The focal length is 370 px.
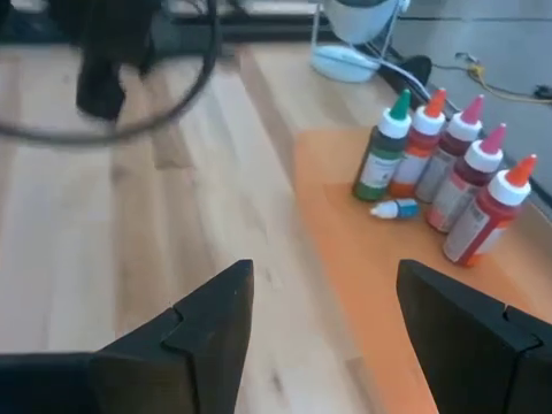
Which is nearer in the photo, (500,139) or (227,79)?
(500,139)

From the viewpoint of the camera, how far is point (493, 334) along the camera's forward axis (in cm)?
6.2

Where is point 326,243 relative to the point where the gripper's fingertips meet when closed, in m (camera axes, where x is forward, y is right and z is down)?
(0.237, 0.032, 0.014)

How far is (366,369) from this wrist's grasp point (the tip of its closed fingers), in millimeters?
196

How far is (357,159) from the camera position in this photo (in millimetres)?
383

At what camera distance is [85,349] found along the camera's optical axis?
260 millimetres

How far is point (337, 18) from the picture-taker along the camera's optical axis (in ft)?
1.66

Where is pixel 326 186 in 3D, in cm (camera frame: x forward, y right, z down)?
(39.9, 5.4, -2.1)

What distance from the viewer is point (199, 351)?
0.205ft

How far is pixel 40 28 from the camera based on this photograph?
0.52 meters

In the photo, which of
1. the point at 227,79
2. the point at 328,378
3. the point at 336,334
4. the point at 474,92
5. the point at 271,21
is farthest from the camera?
the point at 474,92

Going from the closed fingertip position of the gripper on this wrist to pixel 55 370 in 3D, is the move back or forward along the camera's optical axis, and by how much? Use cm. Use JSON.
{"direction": "back", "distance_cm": 7.2}

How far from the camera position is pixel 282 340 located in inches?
10.96

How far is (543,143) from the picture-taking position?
2.09 m

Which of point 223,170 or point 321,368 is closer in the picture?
point 321,368

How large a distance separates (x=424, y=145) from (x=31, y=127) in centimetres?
41.0

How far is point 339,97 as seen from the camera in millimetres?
529

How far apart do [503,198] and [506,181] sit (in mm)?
14

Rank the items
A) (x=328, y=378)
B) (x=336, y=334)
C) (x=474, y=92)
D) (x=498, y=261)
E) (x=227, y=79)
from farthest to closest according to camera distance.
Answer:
(x=474, y=92), (x=227, y=79), (x=498, y=261), (x=336, y=334), (x=328, y=378)

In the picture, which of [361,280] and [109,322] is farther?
[361,280]

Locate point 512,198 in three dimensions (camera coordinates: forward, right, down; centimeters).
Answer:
(28.1, 18.3, -0.7)

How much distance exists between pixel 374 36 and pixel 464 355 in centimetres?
58.1

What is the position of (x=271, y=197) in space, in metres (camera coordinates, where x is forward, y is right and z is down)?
(0.380, -0.004, -0.010)

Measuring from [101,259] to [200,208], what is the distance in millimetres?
95

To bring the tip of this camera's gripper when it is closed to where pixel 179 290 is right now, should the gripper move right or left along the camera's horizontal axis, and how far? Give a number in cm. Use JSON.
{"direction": "left", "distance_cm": 9.0}

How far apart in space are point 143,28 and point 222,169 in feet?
0.70

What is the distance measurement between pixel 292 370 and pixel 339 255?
113 mm
